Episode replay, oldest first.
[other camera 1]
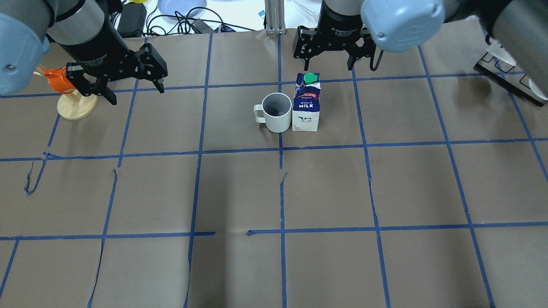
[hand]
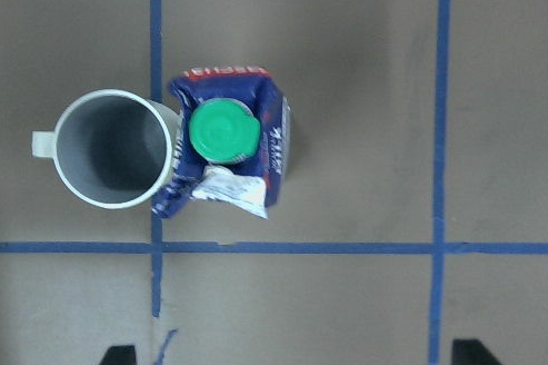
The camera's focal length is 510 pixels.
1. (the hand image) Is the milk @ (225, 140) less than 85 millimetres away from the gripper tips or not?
No.
